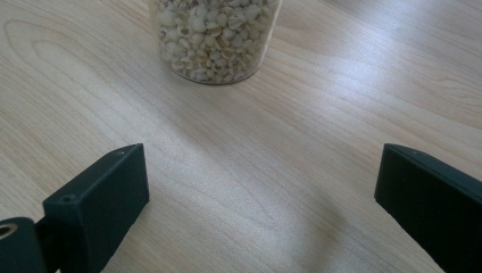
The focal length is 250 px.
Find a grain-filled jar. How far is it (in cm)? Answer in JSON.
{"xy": [213, 32], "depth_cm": 11.1}
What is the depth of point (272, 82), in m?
0.148
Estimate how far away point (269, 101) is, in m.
0.140
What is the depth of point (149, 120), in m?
0.122
